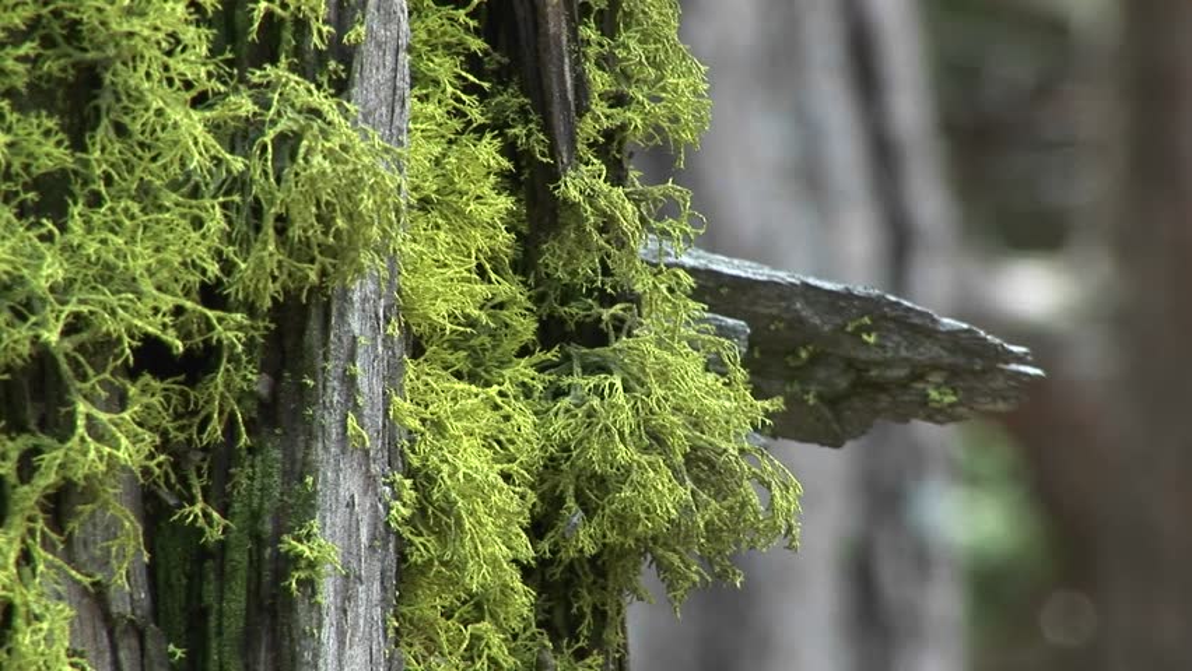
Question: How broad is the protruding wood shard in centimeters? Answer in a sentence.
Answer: From the image, the width of the protruding wood shard is estimated at 5.6 cm.

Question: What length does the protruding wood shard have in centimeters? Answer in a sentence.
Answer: The longest measurement of the protruding wood shard is around 14.0 cm.

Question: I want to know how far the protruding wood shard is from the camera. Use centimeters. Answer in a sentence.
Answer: The depth of the protruding wood shard is 79.4 cm.

